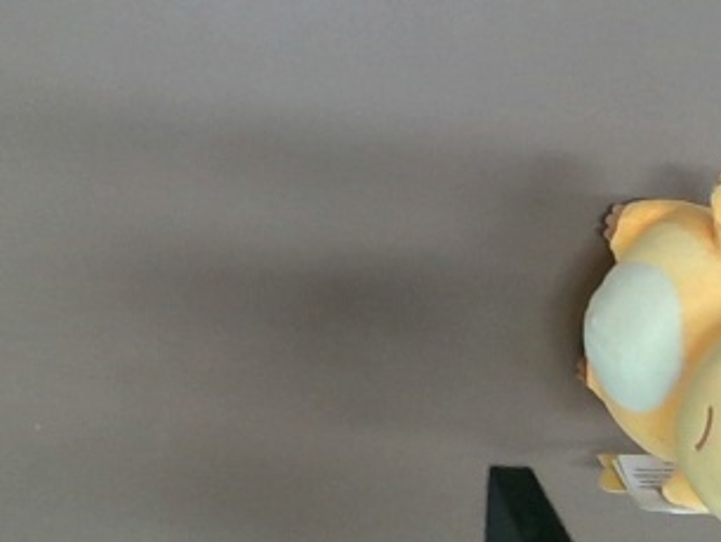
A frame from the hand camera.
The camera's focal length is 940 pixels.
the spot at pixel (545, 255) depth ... 60.2 centimetres
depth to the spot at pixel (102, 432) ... 62.2 centimetres
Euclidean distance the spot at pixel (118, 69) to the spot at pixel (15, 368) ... 20.7 centimetres
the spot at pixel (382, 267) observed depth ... 59.9 centimetres
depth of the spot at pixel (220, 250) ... 58.8 centimetres
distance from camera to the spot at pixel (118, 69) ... 54.4 centimetres
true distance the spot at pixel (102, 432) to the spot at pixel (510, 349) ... 27.1 centimetres
